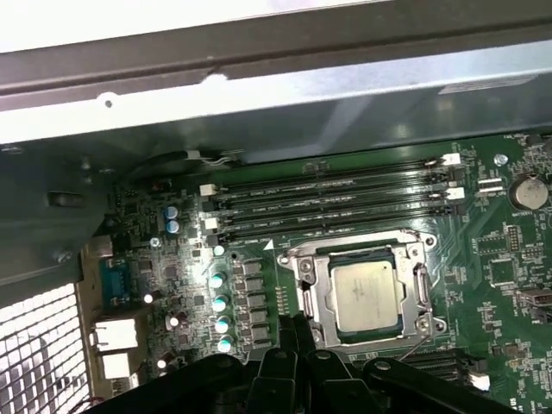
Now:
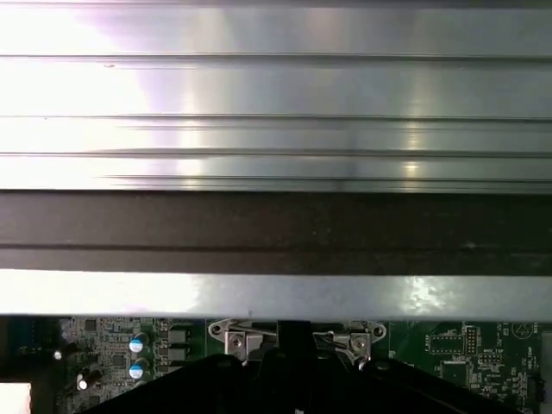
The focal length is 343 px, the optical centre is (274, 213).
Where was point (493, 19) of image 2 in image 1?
out of view
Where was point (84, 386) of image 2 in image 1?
[175, 323]
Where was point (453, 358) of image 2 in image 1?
[499, 256]
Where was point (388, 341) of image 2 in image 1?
[439, 248]
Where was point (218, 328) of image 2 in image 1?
[286, 257]
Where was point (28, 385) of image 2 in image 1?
[132, 320]
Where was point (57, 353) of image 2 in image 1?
[146, 296]
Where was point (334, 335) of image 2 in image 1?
[392, 247]
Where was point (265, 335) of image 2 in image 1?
[331, 257]
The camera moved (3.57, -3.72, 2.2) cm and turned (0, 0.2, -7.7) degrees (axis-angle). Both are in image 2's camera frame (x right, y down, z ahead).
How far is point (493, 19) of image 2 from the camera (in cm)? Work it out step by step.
In image 1: out of view, so can't triangulate
Depth by eye ≈ 21.0 cm
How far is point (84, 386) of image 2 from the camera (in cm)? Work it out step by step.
In image 1: (175, 323)
Lens distortion: small
Corrected for the turn = (175, 323) rotated by (0, -0.2, 7.7) degrees = (160, 309)
Disparity in y = 309 − 386 = -77 px
Pixels from centre = 309 − 213 = 96 px
Depth = (focal length × move down − pixels from centre × move ahead) / disparity = (343 × (-3.72) − 96 × 2.2) / (-77) = (-1275.96 − 211.2) / (-77) = -1487.16 / (-77) = 19.3 cm
